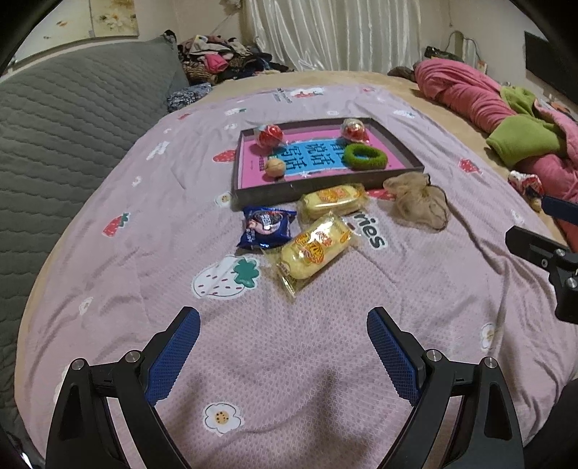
Do you know how wide the blue wrapper is? approximately 0.052 m
How far from the camera would you say the lilac strawberry blanket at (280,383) is? approximately 0.158 m
For this image, determine the depth of the blue wrapper. approximately 0.252 m
